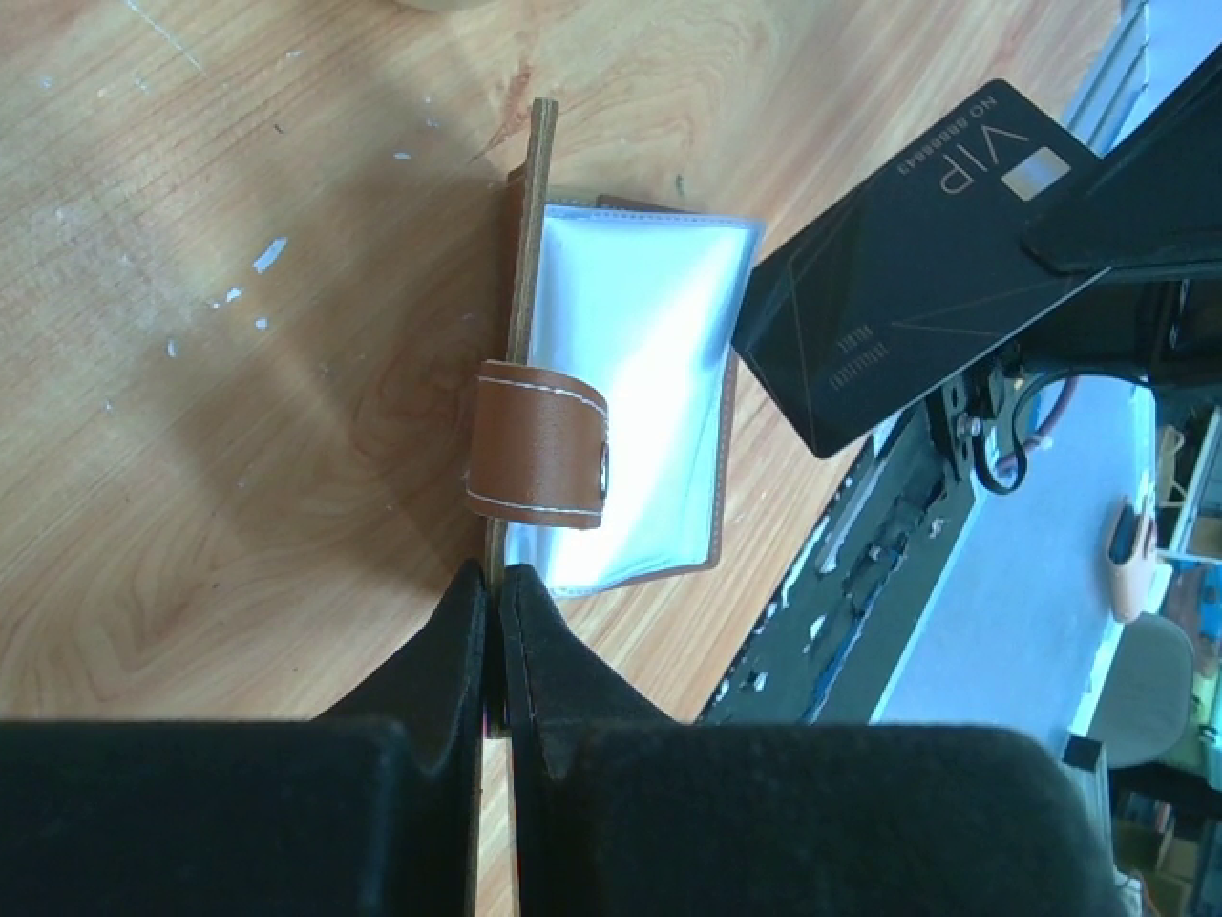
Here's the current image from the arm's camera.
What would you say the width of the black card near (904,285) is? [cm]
roughly 5.1 centimetres
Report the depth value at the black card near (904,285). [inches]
roughly 7.5 inches
